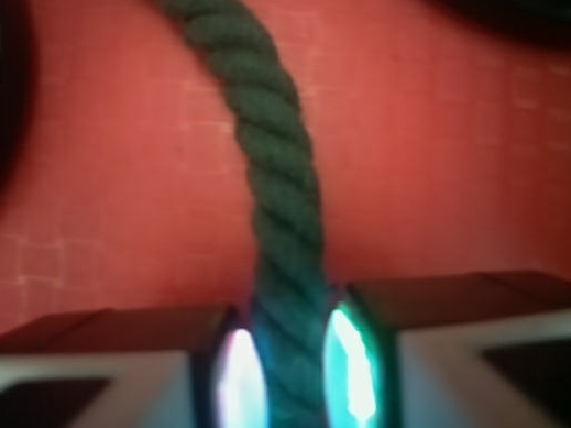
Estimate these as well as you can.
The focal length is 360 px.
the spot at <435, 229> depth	7.2 cm
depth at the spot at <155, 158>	7.2 cm
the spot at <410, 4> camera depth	7.1 cm
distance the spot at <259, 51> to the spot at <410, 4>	3.3 cm
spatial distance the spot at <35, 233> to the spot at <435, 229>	8.1 cm
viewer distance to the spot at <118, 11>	7.2 cm
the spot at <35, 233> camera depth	7.2 cm
